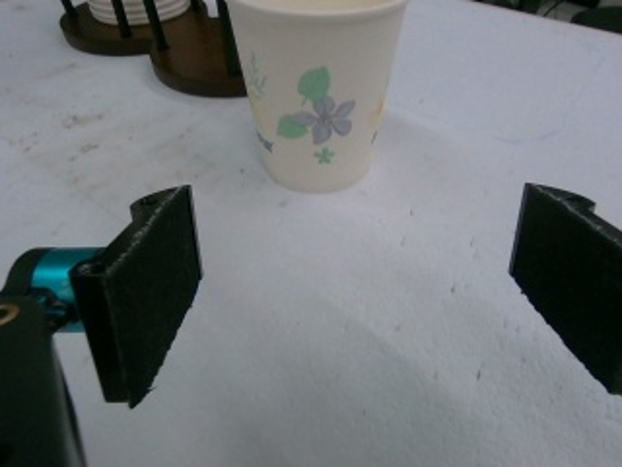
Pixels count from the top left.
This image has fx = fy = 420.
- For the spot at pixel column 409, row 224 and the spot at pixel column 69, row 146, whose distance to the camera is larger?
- The spot at pixel column 69, row 146
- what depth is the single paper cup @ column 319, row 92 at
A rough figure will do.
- 16 centimetres
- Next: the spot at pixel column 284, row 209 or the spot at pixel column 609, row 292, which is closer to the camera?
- The spot at pixel column 609, row 292
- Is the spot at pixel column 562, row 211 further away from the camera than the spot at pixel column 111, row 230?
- No
